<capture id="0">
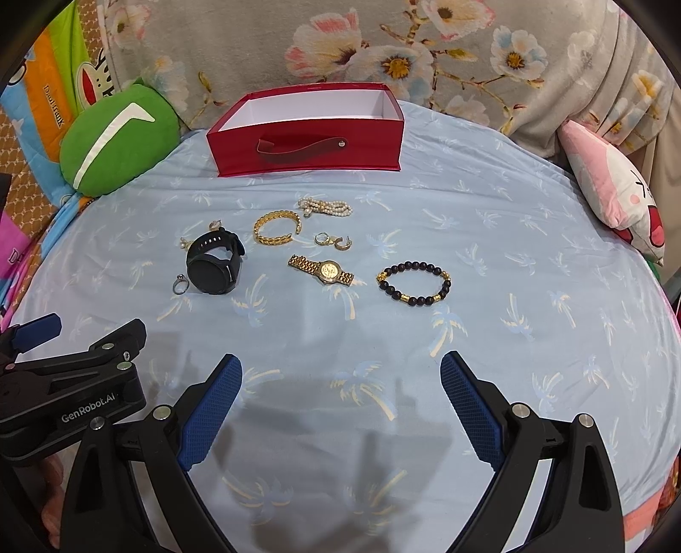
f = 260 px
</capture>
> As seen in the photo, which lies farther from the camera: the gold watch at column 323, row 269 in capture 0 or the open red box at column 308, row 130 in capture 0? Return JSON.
{"estimate": "open red box"}
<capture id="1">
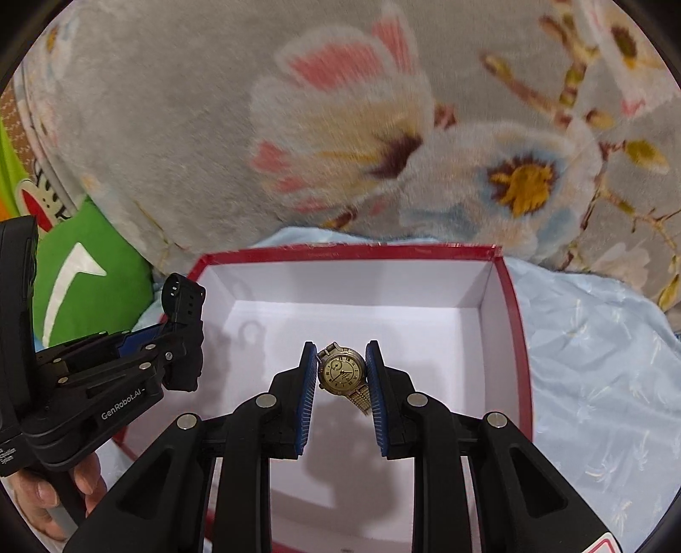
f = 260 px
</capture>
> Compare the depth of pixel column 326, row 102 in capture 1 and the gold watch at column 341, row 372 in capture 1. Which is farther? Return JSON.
{"estimate": "pixel column 326, row 102 in capture 1"}
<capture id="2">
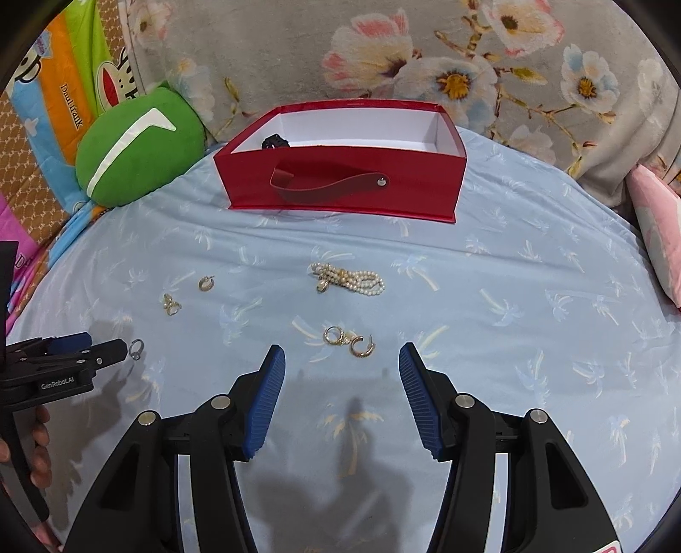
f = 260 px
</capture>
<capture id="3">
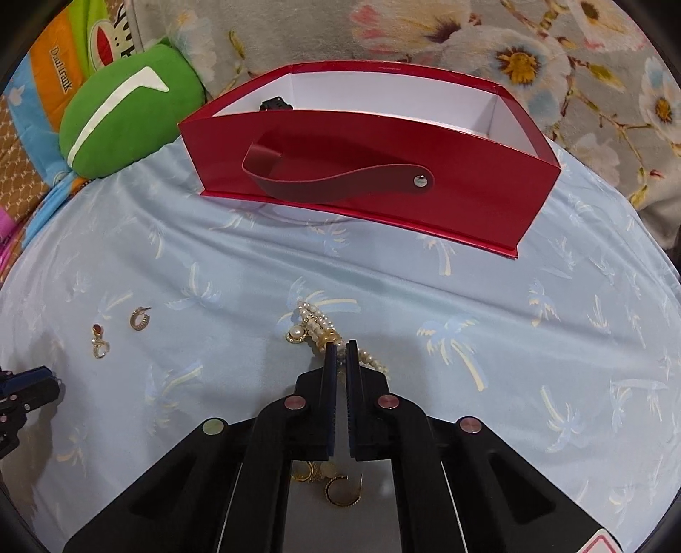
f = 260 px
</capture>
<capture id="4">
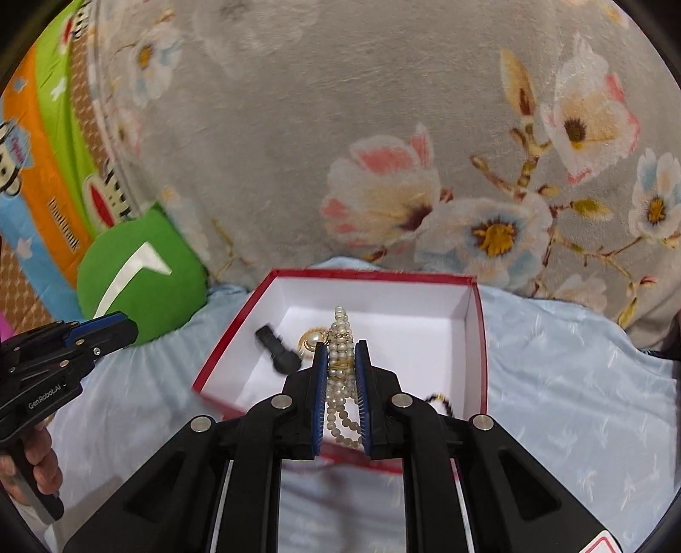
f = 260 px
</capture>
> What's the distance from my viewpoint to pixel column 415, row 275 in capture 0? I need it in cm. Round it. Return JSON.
{"estimate_cm": 26}
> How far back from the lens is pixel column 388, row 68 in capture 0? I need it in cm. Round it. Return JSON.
{"estimate_cm": 45}
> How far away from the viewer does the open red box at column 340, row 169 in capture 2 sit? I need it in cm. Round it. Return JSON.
{"estimate_cm": 29}
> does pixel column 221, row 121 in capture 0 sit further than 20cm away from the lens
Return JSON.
{"estimate": true}
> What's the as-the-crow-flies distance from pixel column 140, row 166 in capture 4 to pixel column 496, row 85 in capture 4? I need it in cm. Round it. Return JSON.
{"estimate_cm": 64}
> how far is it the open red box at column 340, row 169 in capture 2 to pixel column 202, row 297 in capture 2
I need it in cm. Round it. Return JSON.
{"estimate_cm": 21}
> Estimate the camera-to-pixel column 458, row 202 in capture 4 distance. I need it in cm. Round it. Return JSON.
{"estimate_cm": 31}
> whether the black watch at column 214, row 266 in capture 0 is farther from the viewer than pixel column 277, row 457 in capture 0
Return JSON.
{"estimate": true}
